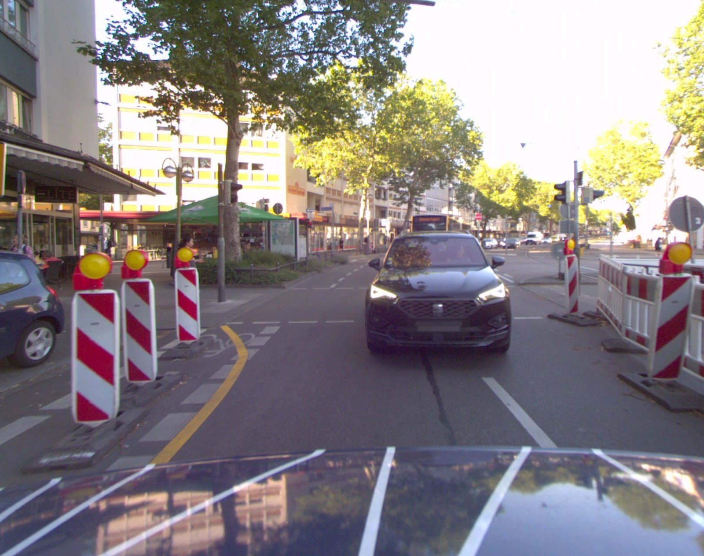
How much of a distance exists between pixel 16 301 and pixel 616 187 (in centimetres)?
6511

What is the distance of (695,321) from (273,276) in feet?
36.8

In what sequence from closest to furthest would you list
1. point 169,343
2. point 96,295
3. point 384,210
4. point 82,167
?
point 169,343
point 82,167
point 96,295
point 384,210

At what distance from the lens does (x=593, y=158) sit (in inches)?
2084

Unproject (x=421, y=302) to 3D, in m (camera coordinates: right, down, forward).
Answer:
(0.83, 0.28, 4.61)

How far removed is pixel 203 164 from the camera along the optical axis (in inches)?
1317

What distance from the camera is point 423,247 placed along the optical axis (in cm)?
614

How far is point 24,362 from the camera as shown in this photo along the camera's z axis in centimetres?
537

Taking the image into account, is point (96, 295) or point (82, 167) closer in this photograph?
point (82, 167)

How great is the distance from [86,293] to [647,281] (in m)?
14.4

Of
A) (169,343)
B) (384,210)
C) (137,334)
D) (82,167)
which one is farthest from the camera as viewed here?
(384,210)

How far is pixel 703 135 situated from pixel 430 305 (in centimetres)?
3519

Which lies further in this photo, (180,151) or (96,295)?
(180,151)

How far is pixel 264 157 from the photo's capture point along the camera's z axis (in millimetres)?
34000

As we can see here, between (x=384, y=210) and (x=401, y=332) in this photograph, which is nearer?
(x=401, y=332)

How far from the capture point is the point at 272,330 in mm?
7784

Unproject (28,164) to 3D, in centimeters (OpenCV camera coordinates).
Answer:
(-841, -302, 1122)

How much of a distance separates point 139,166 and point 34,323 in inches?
1213

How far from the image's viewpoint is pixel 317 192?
41.1 meters

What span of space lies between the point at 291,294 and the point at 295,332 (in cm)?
487

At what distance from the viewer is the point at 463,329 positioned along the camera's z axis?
14.8 ft

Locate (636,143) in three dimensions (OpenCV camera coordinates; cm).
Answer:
(3644, -1714, 4670)

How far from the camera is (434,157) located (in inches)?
1630
